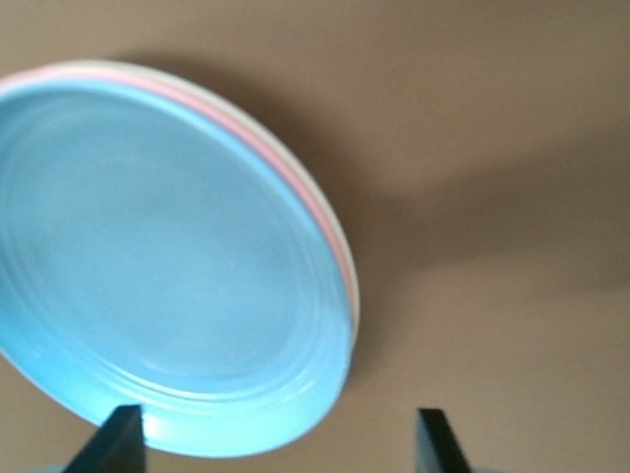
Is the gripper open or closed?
The gripper is open.
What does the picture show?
A stack of blue, pink and cream plates sits on a plain brown surface, with two dark gripper fingertips at the bottom edge.
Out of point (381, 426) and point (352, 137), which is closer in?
point (352, 137)
